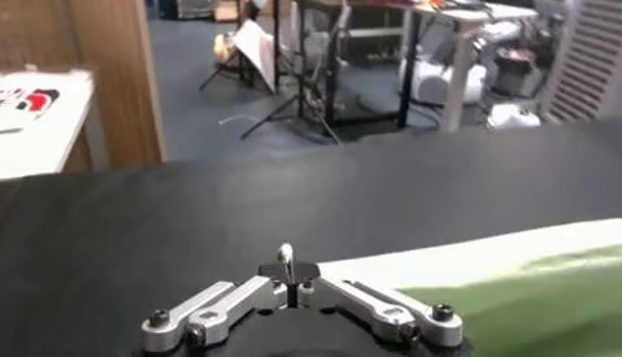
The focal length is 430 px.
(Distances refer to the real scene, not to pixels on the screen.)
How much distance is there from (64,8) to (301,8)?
132.5cm

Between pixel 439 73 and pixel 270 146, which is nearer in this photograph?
pixel 270 146

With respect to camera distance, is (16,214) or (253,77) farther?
(253,77)

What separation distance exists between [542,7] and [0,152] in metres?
2.08

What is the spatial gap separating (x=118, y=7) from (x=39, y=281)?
0.70m

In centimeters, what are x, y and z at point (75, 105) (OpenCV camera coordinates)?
(-43.4, -13.4, 74.3)

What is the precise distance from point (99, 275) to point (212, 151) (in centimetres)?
200.5

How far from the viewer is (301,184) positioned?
51.0 cm

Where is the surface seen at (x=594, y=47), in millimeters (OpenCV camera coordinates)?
(870, -406, 1383)

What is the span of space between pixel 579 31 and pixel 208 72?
2.86 metres

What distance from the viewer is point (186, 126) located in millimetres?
2625

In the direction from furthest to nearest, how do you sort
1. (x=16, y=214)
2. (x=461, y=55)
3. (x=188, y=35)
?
1. (x=188, y=35)
2. (x=461, y=55)
3. (x=16, y=214)

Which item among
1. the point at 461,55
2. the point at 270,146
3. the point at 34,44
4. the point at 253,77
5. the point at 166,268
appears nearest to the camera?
the point at 166,268

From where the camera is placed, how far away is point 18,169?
1.727 feet

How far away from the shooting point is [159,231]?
421mm

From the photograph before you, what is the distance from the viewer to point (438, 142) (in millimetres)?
623

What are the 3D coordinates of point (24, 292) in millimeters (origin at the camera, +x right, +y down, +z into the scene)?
(-242, 97, 339)

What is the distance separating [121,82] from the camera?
0.97 m

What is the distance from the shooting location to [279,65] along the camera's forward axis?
3.37m

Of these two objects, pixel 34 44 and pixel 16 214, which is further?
pixel 34 44

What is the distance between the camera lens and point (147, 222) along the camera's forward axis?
17.01 inches

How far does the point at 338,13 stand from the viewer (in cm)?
215.3

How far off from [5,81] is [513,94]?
3232 mm
